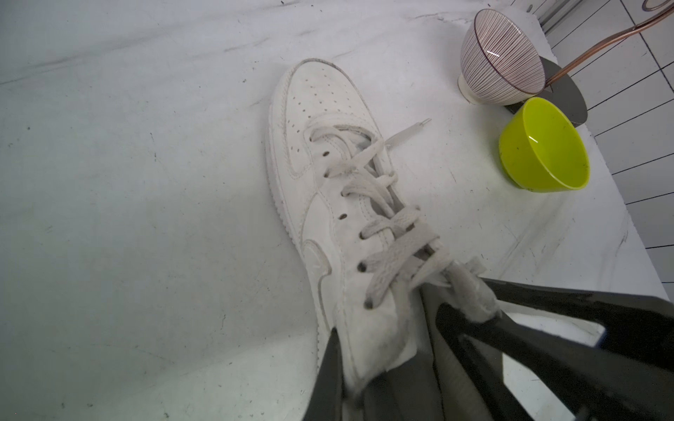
Identify the one closer to the camera: the white sneaker at (329, 164) or the surface at (215, 185).
the white sneaker at (329, 164)

Camera distance of the surface at (121, 95)?
16.1 cm

Can you tell how far the surface at (79, 239) is from the camera?
13.3 cm

whether the surface at (535, 177) is farther from the viewer than the surface at (318, 246)
yes

Estimate how far from the lens the surface at (259, 20) is.
22.2 cm

Does the surface at (350, 255) sit beyond the 21 cm mark from the camera?
no

Judging from the image, how far is the surface at (79, 239) from the white sneaker at (329, 164)?
14.7 cm

What is the true 3D distance from the surface at (318, 246) to the surface at (259, 20)?
22.9 cm

